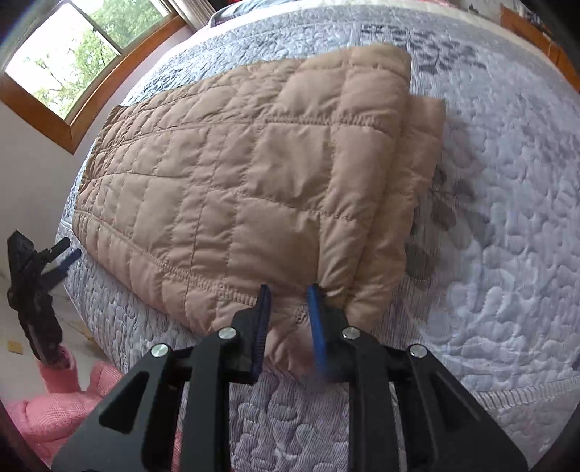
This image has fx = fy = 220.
1. Q: distance between the spot at pixel (157, 254) and the spot at (254, 174)? Use a full sentence.
A straight line from the spot at pixel (157, 254) to the spot at (254, 174) would be 10.2cm long.
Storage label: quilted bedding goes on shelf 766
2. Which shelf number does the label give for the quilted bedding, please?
Shelf 766
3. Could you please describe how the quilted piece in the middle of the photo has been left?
It is folded over on itself and lying on the surface.
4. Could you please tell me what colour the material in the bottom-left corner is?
Pink
5. The spot at pixel (365, 303) vs the spot at (254, 174): is the first one nearer the camera? Yes or no?
Yes
6. Tell me the distance from the viewpoint to the spot at pixel (179, 237). Use a full sentence.
The spot at pixel (179, 237) appears at a camera distance of 14.8cm.
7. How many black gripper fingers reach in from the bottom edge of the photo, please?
Two
